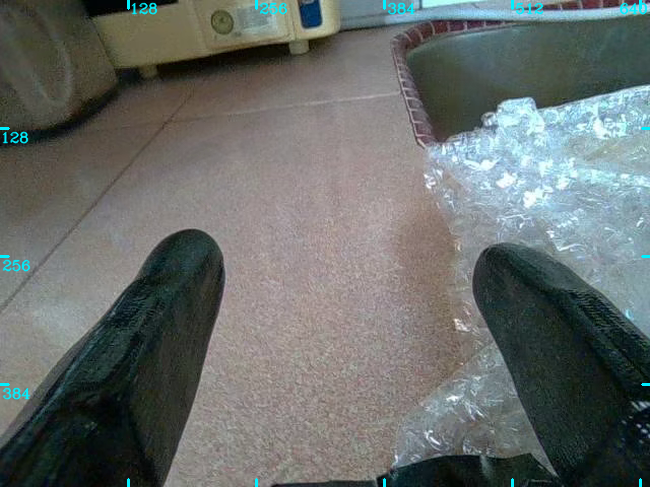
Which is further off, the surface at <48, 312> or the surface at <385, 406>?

the surface at <48, 312>

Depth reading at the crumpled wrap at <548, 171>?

about 0.131 metres

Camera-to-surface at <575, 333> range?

about 0.067 metres

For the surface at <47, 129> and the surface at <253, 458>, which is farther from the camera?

the surface at <47, 129>

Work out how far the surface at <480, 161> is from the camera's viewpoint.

about 0.134 metres

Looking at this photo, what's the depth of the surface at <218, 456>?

about 0.118 metres

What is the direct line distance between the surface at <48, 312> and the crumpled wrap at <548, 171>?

about 0.202 metres

